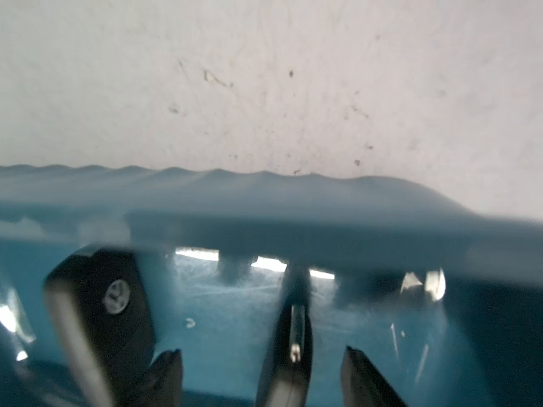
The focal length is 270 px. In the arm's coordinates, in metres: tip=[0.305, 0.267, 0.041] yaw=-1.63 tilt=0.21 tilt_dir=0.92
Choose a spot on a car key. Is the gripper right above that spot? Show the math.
Car key: at (289, 346)
Going straight down, the gripper lands at: (265, 365)
Offset right in the image ≈ 0.008 m
Offset up in the image ≈ 0.008 m
Image right, in the arm's axes = (cos(yaw), sin(yaw)) = (cos(-1.63), sin(-1.63)) = (-0.059, -0.998)
Image up, in the arm's axes = (-sin(yaw), cos(yaw)) = (0.998, -0.059)
Move = offset right · image right + offset up · image up = 0.008 · (-0.059, -0.998) + 0.008 · (0.998, -0.059) = (0.008, -0.008) m
New position = tip + move = (0.305, 0.267) + (0.008, -0.008) = (0.313, 0.259) m
Length of the move = √(0.008² + (-0.008)²) = 0.011 m
Lined up (within 0.02 m)? 0.011 < 0.02, so yes
